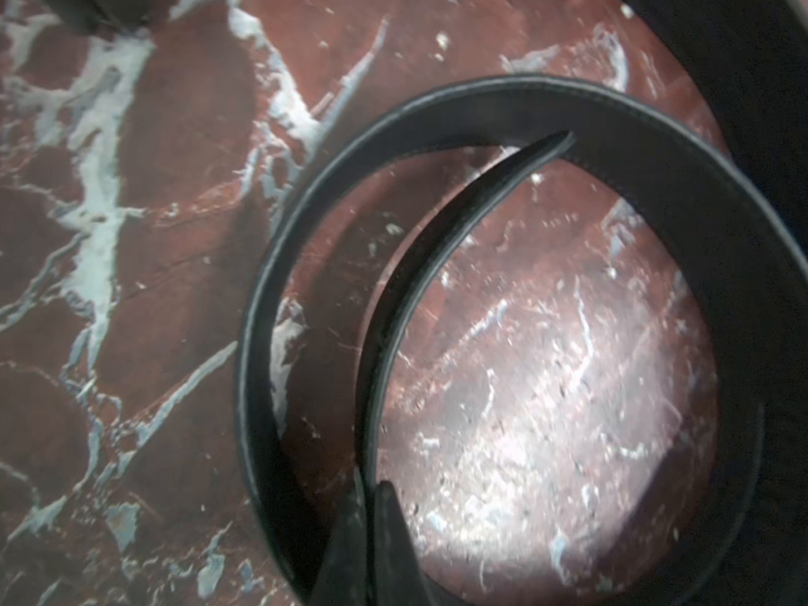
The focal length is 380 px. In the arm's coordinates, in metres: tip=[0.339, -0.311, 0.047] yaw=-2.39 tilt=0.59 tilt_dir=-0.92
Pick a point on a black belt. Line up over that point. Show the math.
Black belt: pixel (765, 558)
Where the gripper would land: (363, 456)
Gap right in the picture ≈ 0.120 m
Gap up in the picture ≈ -0.025 m
Picture right, in the arm's axes = (cos(yaw), sin(yaw)) = (cos(-2.39), sin(-2.39)) = (-0.731, -0.683)
Picture up, in the arm's axes = (-sin(yaw), cos(yaw)) = (0.683, -0.731)
Move = gap right × picture right + gap up × picture up = 0.120 × (-0.731, -0.683) + (-0.025) × (0.683, -0.731) = (-0.105, -0.064) m
Goal = tip + move = (0.339, -0.311) + (-0.105, -0.064) = (0.234, -0.375) m
Distance to move = √((-0.105)² + (-0.064)²) = 0.123 m
Lined up to begin with (within 0.02 m)? 0.123 ≥ 0.02, so no
